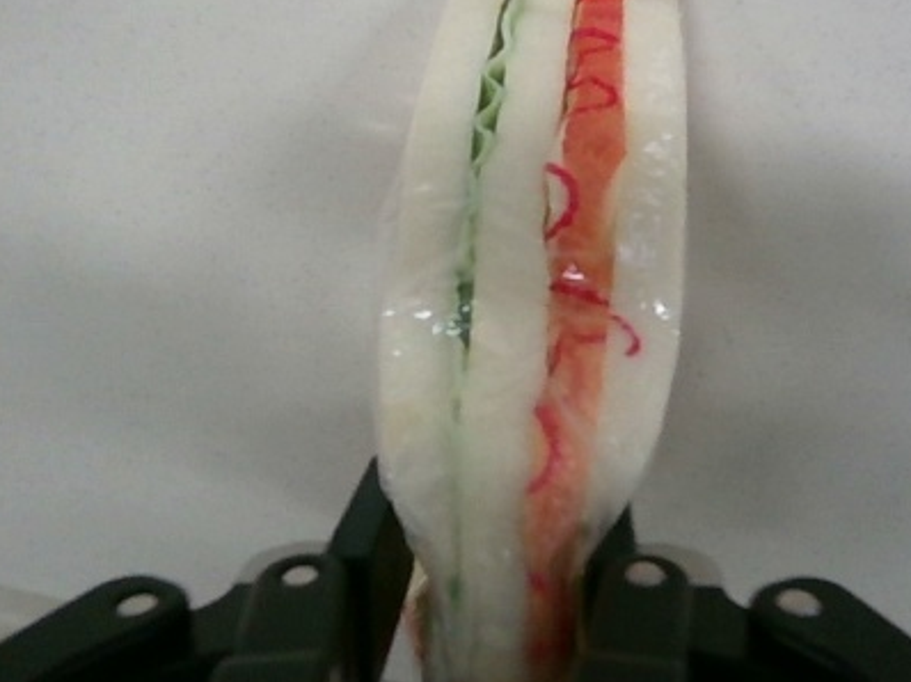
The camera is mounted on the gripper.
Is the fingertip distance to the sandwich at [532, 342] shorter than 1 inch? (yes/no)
No
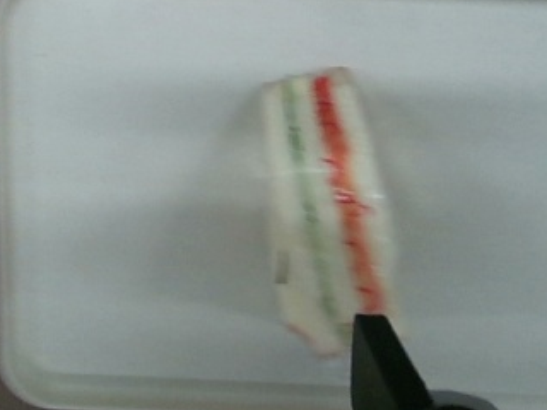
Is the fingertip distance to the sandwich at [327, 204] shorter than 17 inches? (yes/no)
Yes
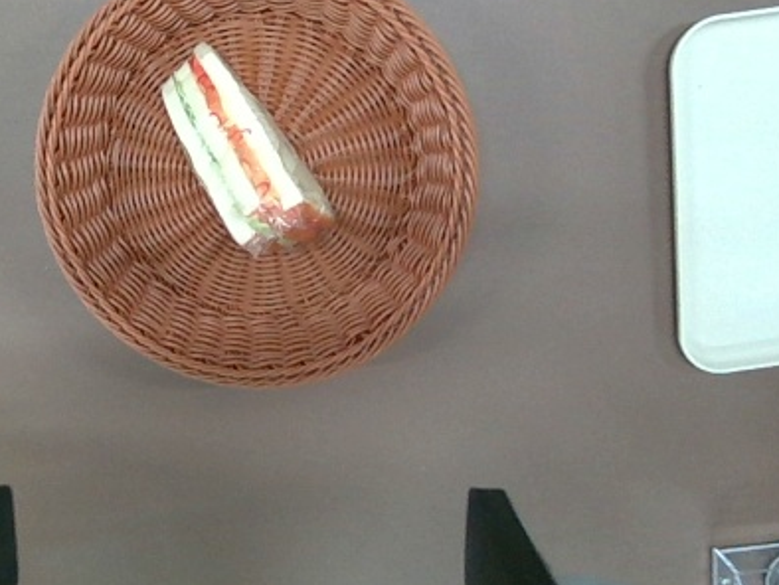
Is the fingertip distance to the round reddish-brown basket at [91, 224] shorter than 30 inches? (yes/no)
Yes
